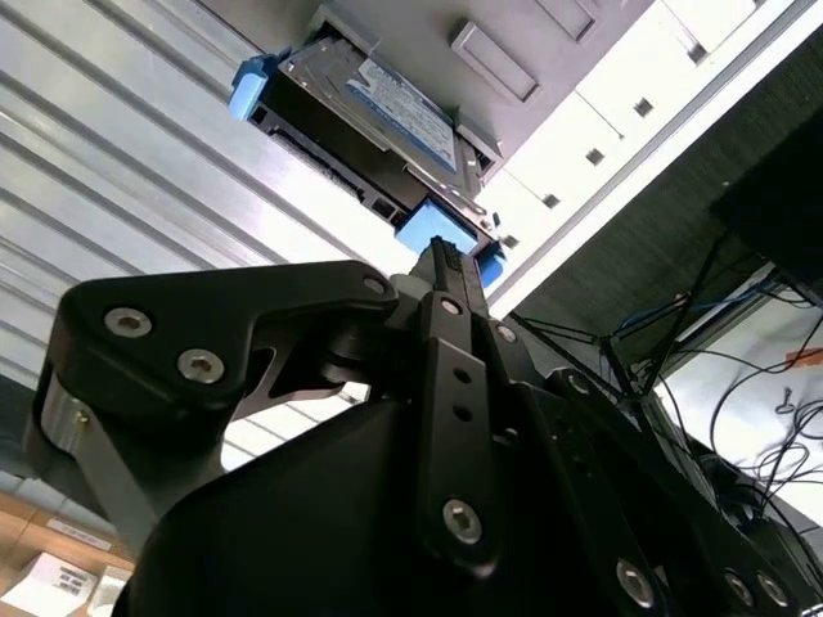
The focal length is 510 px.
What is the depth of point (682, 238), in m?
1.185
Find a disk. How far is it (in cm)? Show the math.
Pixel: (386, 109)
Edge pixels: (306, 47), (479, 180)
Apparent span = sqrt((479 - 306)^2 + (180 - 47)^2) = 218 px
True span: about 9.4 cm
Depth = focal length * true span / apparent span = 510 * 9.4 / 218 = 22.0 cm
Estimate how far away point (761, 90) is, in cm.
100.5
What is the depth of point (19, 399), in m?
0.446
